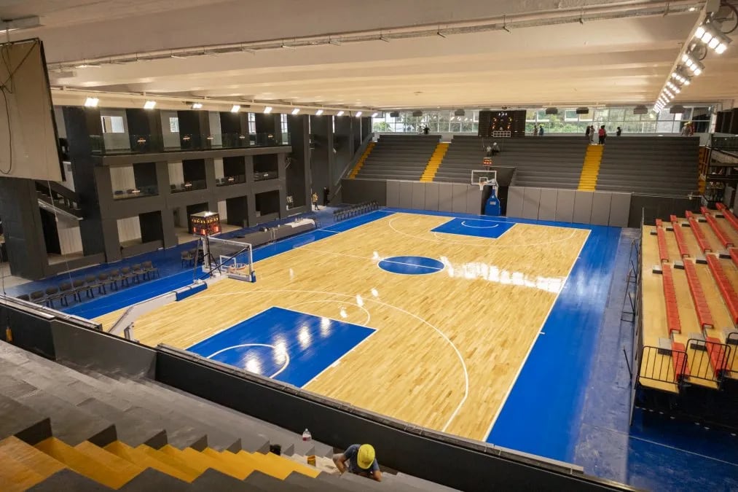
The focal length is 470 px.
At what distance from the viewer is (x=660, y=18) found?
5.33 metres

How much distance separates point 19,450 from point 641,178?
25056mm

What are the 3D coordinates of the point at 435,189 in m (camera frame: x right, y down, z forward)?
(3.57, -3.06, 25.58)

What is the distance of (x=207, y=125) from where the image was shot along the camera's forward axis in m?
20.2

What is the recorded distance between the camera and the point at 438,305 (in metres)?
11.9

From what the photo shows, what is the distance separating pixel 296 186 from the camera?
2503 centimetres

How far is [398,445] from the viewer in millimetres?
5609

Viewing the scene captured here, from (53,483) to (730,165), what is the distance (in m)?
17.2

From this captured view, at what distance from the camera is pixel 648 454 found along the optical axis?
6.54 m

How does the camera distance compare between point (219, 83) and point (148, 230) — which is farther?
point (148, 230)

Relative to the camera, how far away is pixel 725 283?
10.1m

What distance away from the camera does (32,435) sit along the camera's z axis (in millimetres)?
3488

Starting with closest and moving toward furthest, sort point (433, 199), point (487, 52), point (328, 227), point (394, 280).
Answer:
point (487, 52)
point (394, 280)
point (328, 227)
point (433, 199)

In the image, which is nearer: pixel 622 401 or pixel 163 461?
pixel 163 461

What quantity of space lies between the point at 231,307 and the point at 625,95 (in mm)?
13990

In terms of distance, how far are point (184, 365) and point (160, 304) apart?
155 centimetres

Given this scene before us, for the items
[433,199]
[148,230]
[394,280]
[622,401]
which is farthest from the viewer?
[433,199]

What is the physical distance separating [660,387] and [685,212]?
611 inches

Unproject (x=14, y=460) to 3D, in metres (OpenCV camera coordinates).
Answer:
(-2.17, 1.31, 2.90)

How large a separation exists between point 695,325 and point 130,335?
33.1 feet

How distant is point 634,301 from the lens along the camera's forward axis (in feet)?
38.9

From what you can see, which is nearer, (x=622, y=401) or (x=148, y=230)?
(x=622, y=401)

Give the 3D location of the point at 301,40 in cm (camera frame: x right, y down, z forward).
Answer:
(-77, -235, 542)
